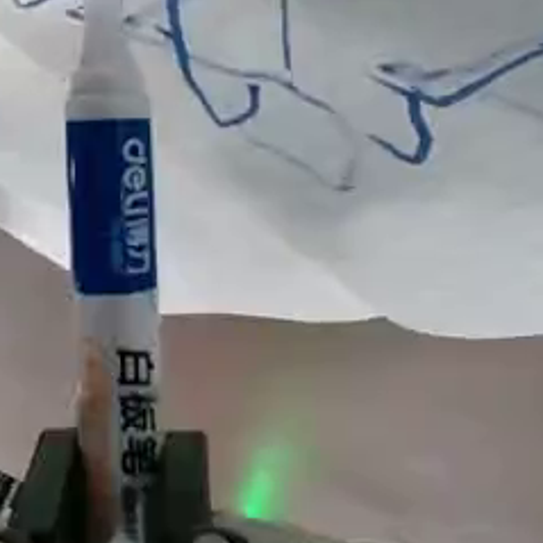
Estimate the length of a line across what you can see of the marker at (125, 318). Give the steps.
Actual size ≈ 1.2 cm
Endpoints: (80, 320), (157, 317)
Size in pixels = √((157 - 80)² + (320 - 317)²) = 77 px
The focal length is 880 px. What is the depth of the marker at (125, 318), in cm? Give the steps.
Depth = focal length · actual size / size in pixels = 880 · 1.2 / 77 = 13.7 cm
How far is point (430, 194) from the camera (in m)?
0.196
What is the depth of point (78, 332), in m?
0.138
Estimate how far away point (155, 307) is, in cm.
13.8
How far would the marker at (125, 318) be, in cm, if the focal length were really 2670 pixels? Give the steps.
Depth = focal length · actual size / size in pixels = 2670 · 1.2 / 77 = 41.6 cm
